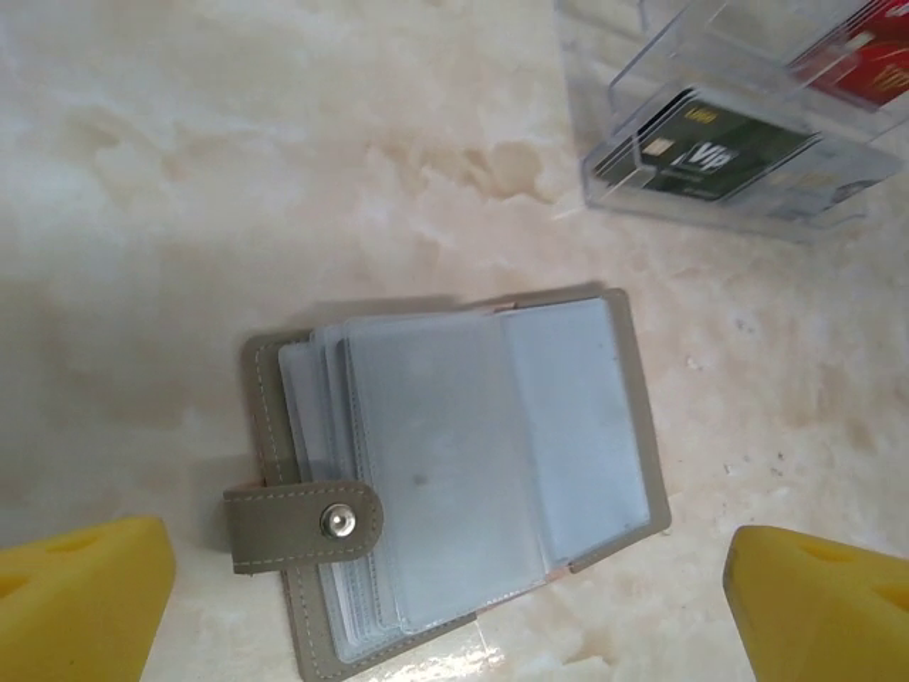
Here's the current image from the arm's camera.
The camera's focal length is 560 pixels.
Were the dark card near x=703, y=154 exchanged with an item placed at the very middle of the picture, in which direction, left or right, would the dark card near x=703, y=154 be carried?
left

With the camera turning rightward, would whatever is at the centre of the current view leave the shot later or earlier than the dark card near x=703, y=154?
earlier

Would the tray near x=838, y=199 be on the left or right hand side of a person looking over the camera's shoulder?
right

